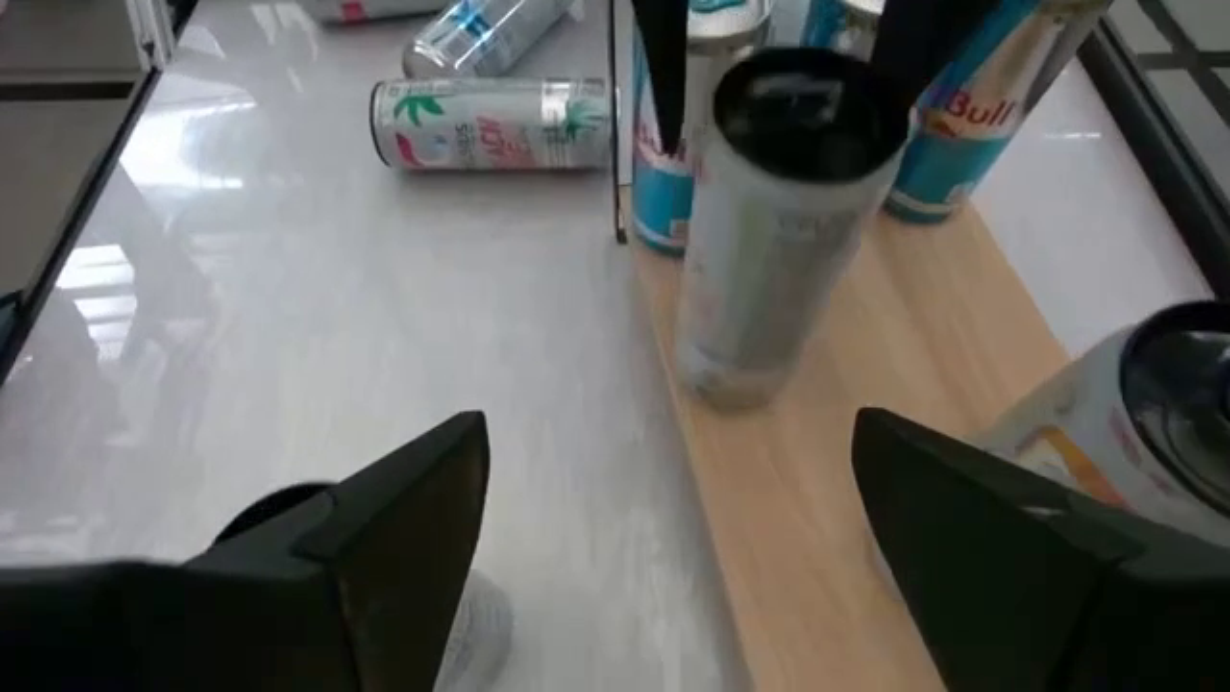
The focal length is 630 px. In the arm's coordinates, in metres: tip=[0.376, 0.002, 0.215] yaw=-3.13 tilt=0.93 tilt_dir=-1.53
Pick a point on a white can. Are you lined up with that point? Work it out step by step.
White can: pixel (796, 170)
Where the gripper would land, going straight down: (650, 636)
Offset right in the picture ≈ 0.040 m
Offset up in the picture ≈ 0.090 m
Picture right, in the arm's axes = (cos(yaw), sin(yaw)) = (cos(-3.13), sin(-3.13)) = (-1.000, -0.012)
Picture up, in the arm's axes = (-sin(yaw), cos(yaw)) = (0.012, -1.000)
Move = offset right × picture right + offset up × picture up = 0.040 × (-1.000, -0.012) + 0.090 × (0.012, -1.000) = (-0.039, -0.090) m
Target = tip + move = (0.376, 0.002) + (-0.039, -0.090) = (0.337, -0.088) m
Distance to move = √((-0.039)² + (-0.090)²) = 0.098 m
Lined up (within 0.02 m)? 0.098 ≥ 0.02, so no
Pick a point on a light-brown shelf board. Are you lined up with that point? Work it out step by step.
Light-brown shelf board: pixel (933, 345)
Where the gripper would land, going straight down: (650, 636)
Offset right in the picture ≈ 0.144 m
Offset up in the picture ≈ 0.125 m
Picture right, in the arm's axes = (cos(yaw), sin(yaw)) = (cos(-3.13), sin(-3.13)) = (-1.000, -0.012)
Picture up, in the arm's axes = (-sin(yaw), cos(yaw)) = (0.012, -1.000)
Move = offset right × picture right + offset up × picture up = 0.144 × (-1.000, -0.012) + 0.125 × (0.012, -1.000) = (-0.142, -0.127) m
Target = tip + move = (0.376, 0.002) + (-0.142, -0.127) = (0.234, -0.125) m
Distance to move = √((-0.142)² + (-0.127)²) = 0.191 m
Lined up (within 0.02 m)? 0.191 ≥ 0.02, so no
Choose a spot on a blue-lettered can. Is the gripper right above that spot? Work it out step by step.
Blue-lettered can: pixel (981, 98)
Where the gripper would land, going straight down: (650, 636)
Offset right in the picture ≈ 0.149 m
Offset up in the picture ≈ 0.194 m
Picture right, in the arm's axes = (cos(yaw), sin(yaw)) = (cos(-3.13), sin(-3.13)) = (-1.000, -0.012)
Picture up, in the arm's axes = (-sin(yaw), cos(yaw)) = (0.012, -1.000)
Move = offset right × picture right + offset up × picture up = 0.149 × (-1.000, -0.012) + 0.194 × (0.012, -1.000) = (-0.147, -0.196) m
Target = tip + move = (0.376, 0.002) + (-0.147, -0.196) = (0.229, -0.194) m
Distance to move = √((-0.147)² + (-0.196)²) = 0.245 m
Lined up (within 0.02 m)? 0.245 ≥ 0.02, so no
